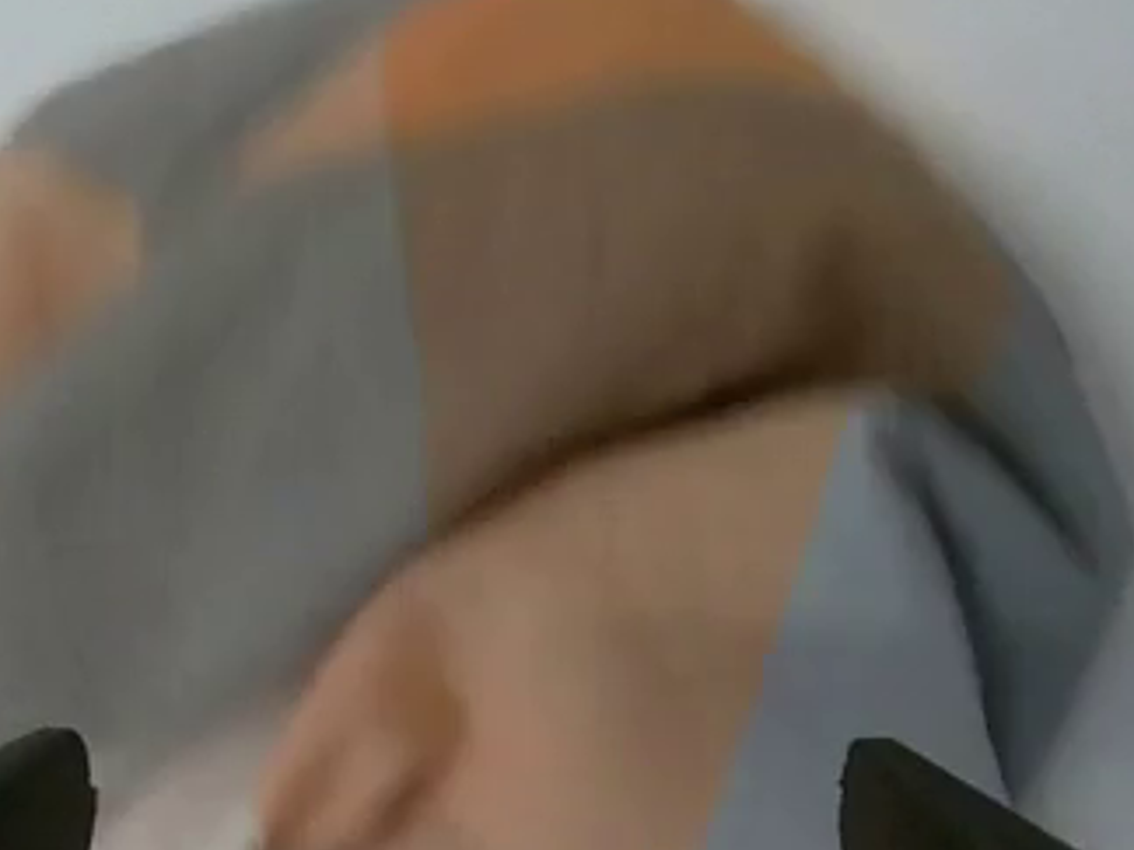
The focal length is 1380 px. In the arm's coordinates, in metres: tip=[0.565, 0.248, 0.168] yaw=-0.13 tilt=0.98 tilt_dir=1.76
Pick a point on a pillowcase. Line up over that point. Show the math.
Pillowcase: at (519, 456)
Spot straight below the gripper: (705, 720)
Gap right in the picture ~ -0.031 m
Gap up in the picture ~ 0.044 m
Picture right, in the arm's axes = (cos(yaw), sin(yaw)) = (cos(-0.13), sin(-0.13)) = (0.992, -0.130)
Picture up, in the arm's axes = (-sin(yaw), cos(yaw)) = (0.130, 0.992)
Move = gap right * picture right + gap up * picture up = -0.031 * (0.992, -0.130) + 0.044 * (0.130, 0.992) = (-0.025, 0.048) m
Target = tip + move = (0.565, 0.248) + (-0.025, 0.048) = (0.540, 0.296) m
Length of the move = sqrt((-0.025)**2 + 0.048**2) = 0.054 m
Already lined up (within 0.02 m)? 0.054 >= 0.02, so no
